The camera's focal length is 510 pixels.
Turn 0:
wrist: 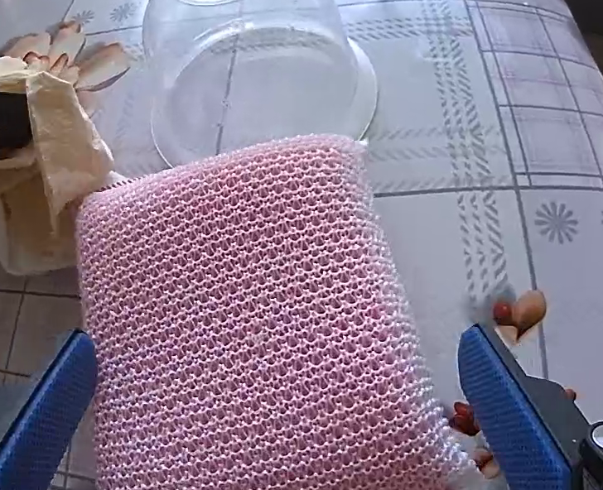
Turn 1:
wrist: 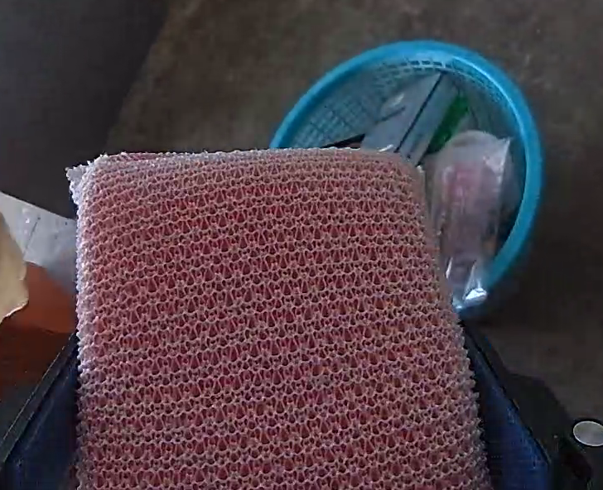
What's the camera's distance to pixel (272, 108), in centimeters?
79.6 cm
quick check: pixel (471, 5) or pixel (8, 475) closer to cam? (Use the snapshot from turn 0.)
Pixel (8, 475)
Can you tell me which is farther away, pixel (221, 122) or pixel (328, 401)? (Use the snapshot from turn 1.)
Pixel (221, 122)
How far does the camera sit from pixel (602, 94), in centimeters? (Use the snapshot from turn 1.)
50.7 cm
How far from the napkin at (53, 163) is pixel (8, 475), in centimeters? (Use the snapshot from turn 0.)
9.1 cm
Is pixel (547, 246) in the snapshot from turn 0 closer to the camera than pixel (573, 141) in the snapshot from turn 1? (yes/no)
Yes
